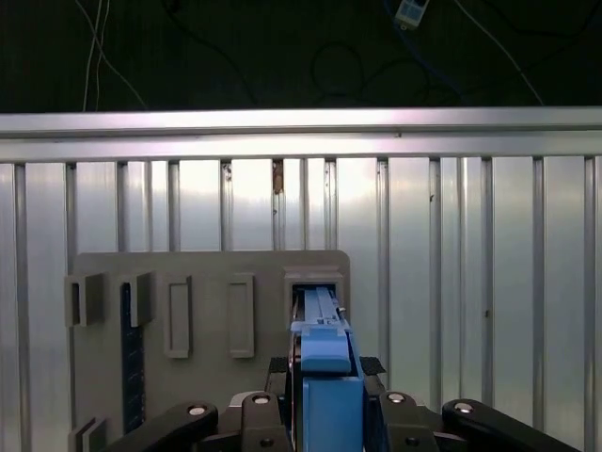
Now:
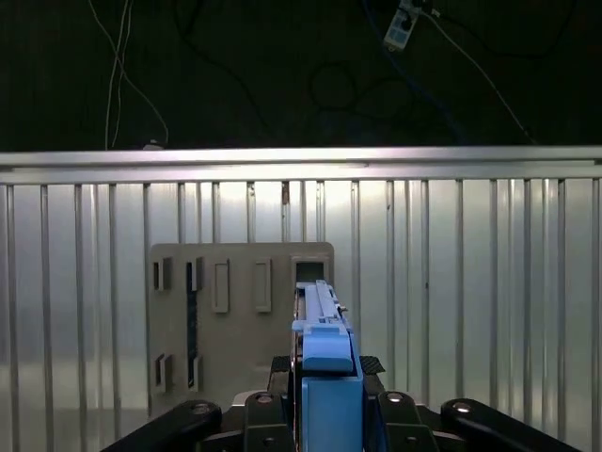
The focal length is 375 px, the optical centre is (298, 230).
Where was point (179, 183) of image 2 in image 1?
[119, 162]
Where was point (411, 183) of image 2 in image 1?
[466, 161]
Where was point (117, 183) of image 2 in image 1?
[26, 162]
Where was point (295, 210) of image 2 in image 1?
[293, 202]
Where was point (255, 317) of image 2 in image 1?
[230, 365]
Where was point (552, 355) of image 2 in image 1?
out of view
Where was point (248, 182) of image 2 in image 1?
[223, 160]
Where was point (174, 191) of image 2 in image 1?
[112, 174]
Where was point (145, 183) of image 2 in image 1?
[68, 162]
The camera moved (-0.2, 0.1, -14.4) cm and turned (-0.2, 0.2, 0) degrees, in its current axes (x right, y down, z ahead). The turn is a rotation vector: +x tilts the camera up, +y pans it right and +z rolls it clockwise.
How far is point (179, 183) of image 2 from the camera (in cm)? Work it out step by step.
Match in image 1: (119, 162)
Lens distortion: small
Without the rotation = (119, 162) rotated by (0.2, -0.2, 0) degrees = (117, 161)
Shift in x = 117 - 179 = -62 px
Pixels from centre = 117 - 298 = -181 px
Depth = (focal length * move right - pixels from centre * move ahead) / shift = (375 * (-0.2) - (-181) * (-14.4)) / (-62) = (-75 - 2606.4) / (-62) = -2681.4 / (-62) = 43.2 cm
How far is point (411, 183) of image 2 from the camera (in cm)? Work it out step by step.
Match in image 1: (466, 161)
Lens distortion: small
Without the rotation = (466, 161) rotated by (0.2, -0.2, 0) degrees = (465, 160)
Shift in x = 465 - 411 = 54 px
Pixels from centre = 465 - 298 = 167 px
Depth = (focal length * move right - pixels from centre * move ahead) / shift = (375 * (-0.2) - 167 * (-14.4)) / 54 = (-75 - (-2404.8)) / 54 = 2329.8 / 54 = 43.1 cm
